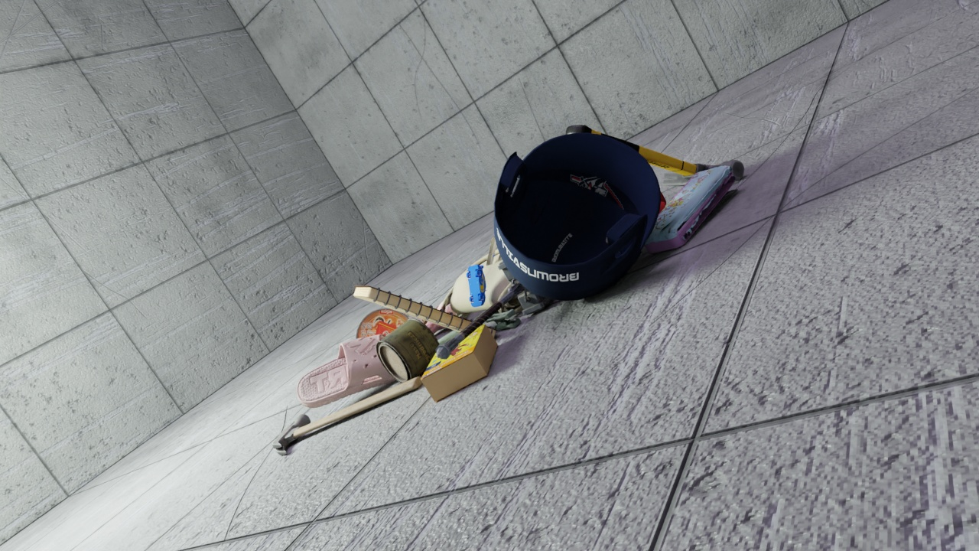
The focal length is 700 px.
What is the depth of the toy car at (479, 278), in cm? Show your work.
Opposite edges: (487, 254), (480, 305)
True span across the view ~ 9.2 cm
Span in the image = sqrt((487 - 480)**2 + (305 - 254)**2) = 51 px
Depth = focal length * true span / span in the image = 700 * 9.2 / 51 = 126.3 cm
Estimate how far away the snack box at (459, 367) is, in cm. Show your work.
Opposite edges: (426, 389), (496, 341)
True span across the view ~ 12.7 cm
Span in the image = sqrt((496 - 426)**2 + (389 - 341)**2) = 85 px
Depth = focal length * true span / span in the image = 700 * 12.7 / 85 = 104.6 cm
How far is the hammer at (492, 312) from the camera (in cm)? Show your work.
Opposite edges: (435, 354), (533, 294)
True span across the view ~ 17.2 cm
Span in the image = sqrt((533 - 435)**2 + (354 - 294)**2) = 115 px
Depth = focal length * true span / span in the image = 700 * 17.2 / 115 = 104.7 cm
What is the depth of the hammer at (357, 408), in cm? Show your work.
Opposite edges: (274, 448), (416, 377)
True span across the view ~ 27.4 cm
Span in the image = sqrt((416 - 274)**2 + (448 - 377)**2) = 159 px
Depth = focal length * true span / span in the image = 700 * 27.4 / 159 = 120.6 cm
